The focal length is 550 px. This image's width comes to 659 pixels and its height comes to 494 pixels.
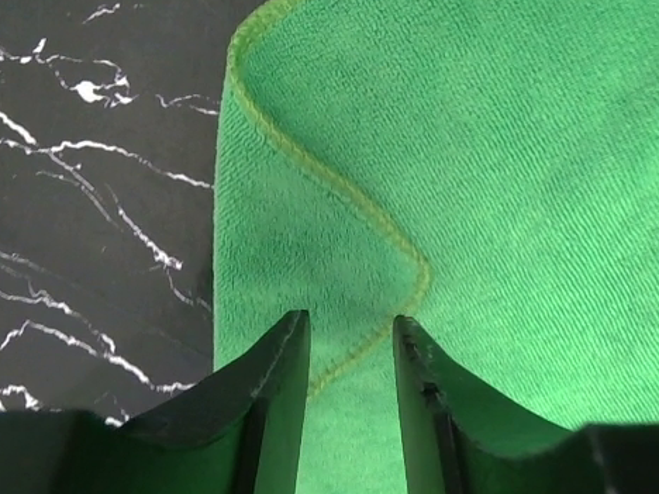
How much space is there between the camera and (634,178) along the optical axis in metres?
0.131

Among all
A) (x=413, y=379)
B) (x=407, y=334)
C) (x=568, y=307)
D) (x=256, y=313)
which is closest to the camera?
(x=413, y=379)

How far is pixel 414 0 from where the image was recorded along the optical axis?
13.2 cm

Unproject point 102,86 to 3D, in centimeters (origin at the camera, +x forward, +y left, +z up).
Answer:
(16.8, 6.8, 4.8)

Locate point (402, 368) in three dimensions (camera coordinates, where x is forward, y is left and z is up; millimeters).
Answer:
(119, -16, -26)

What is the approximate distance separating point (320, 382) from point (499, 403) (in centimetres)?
9.5

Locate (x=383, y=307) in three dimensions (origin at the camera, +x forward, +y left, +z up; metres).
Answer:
(0.159, -0.016, -0.018)

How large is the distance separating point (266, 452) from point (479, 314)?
9.2 cm

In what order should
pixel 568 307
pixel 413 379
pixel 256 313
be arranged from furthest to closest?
pixel 256 313 > pixel 568 307 > pixel 413 379

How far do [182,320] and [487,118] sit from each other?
0.118m

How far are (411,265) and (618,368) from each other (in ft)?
0.213

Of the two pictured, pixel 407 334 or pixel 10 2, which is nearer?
pixel 407 334

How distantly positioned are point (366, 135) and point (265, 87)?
0.098ft

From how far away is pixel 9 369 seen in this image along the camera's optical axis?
0.221 meters

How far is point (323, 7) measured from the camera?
0.452 feet

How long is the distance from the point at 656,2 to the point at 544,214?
0.054m

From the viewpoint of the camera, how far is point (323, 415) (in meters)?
0.178

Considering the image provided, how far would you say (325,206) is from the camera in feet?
0.498

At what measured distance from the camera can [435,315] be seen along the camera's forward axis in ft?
0.516

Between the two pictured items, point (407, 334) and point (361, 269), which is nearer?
point (407, 334)

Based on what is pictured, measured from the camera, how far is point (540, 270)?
0.477 feet

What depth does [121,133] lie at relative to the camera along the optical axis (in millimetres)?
172

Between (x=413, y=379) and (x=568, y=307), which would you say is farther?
(x=568, y=307)
